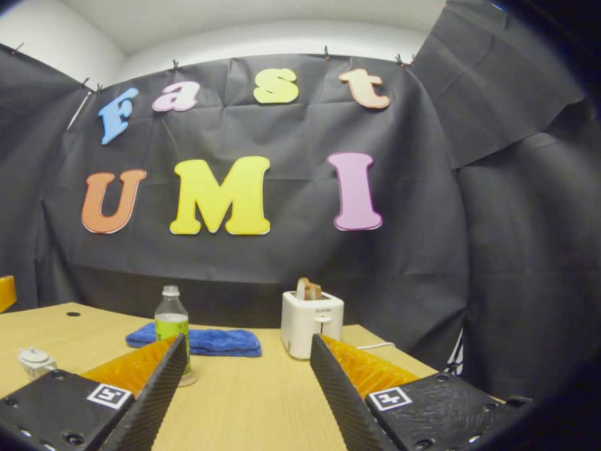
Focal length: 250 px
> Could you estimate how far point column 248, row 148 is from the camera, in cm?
88.5 cm
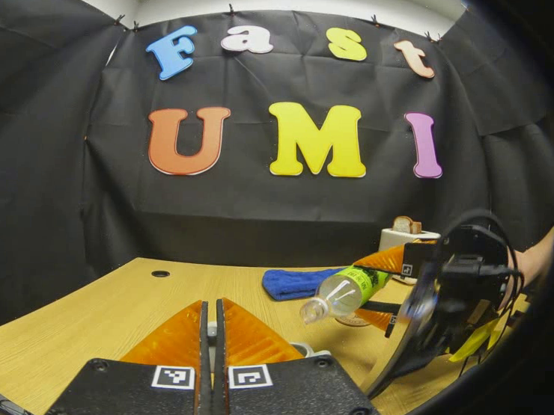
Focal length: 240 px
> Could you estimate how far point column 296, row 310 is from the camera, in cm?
46.2 cm
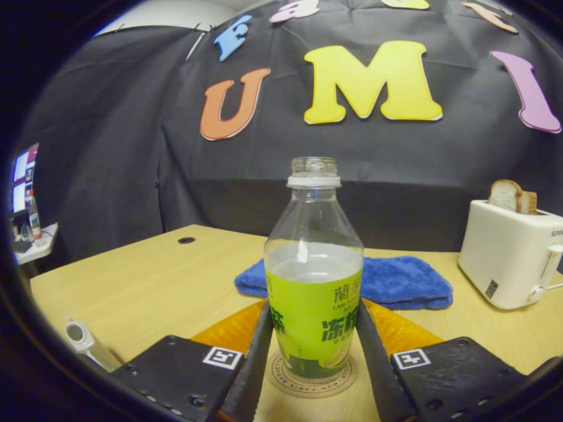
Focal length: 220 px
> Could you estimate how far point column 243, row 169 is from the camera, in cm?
64.7 cm
